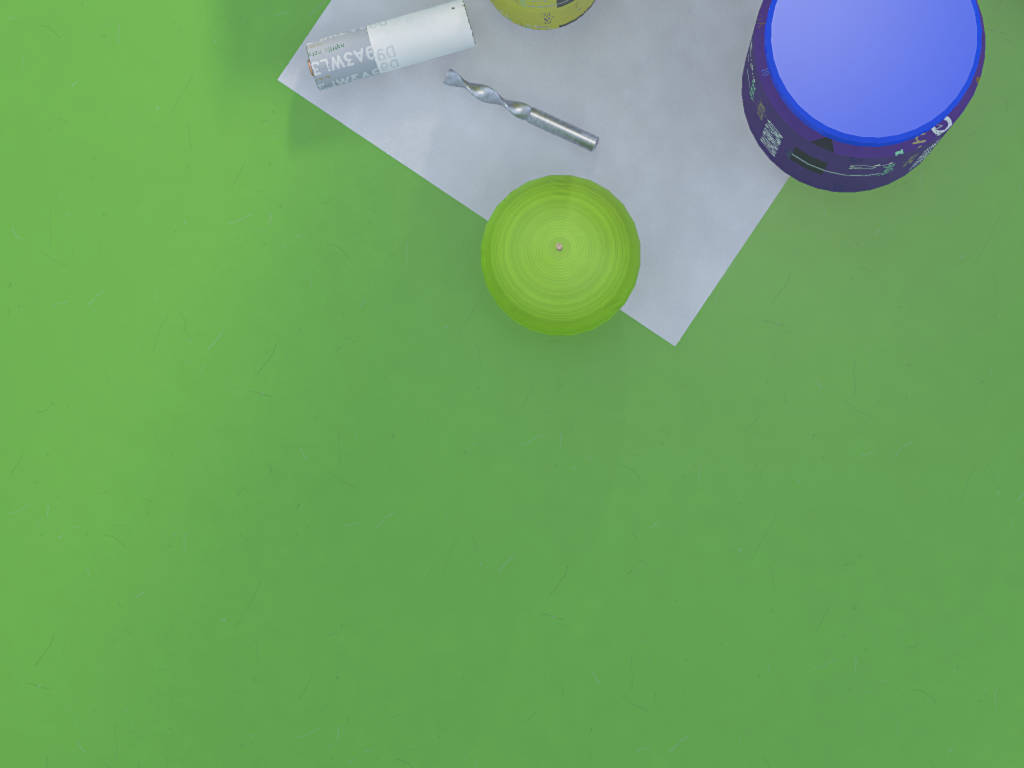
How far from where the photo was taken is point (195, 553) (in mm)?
1319

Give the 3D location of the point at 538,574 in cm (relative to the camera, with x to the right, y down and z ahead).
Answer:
(1.1, 8.1, 131.4)

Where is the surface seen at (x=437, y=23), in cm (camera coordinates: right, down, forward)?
(-3.2, -15.3, 130.6)

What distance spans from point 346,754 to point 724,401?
8.70 inches

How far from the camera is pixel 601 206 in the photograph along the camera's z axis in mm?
1268

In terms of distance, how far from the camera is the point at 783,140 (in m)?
1.238

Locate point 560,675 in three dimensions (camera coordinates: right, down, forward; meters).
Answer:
(0.021, 0.124, 1.311)

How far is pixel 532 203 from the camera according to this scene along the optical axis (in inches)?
49.84

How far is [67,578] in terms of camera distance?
1.321 m

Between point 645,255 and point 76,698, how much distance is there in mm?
309

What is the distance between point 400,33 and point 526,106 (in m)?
0.063

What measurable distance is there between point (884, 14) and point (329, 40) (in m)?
0.258

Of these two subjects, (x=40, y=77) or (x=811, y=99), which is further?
(x=40, y=77)

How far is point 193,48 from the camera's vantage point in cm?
133.0

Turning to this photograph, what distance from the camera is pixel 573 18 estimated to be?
4.304 ft

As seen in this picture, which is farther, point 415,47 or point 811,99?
point 415,47

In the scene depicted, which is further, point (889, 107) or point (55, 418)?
point (55, 418)

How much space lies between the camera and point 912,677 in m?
1.306

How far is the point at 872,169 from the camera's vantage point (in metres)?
1.231

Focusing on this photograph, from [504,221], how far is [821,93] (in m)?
0.160

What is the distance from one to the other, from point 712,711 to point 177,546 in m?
0.240
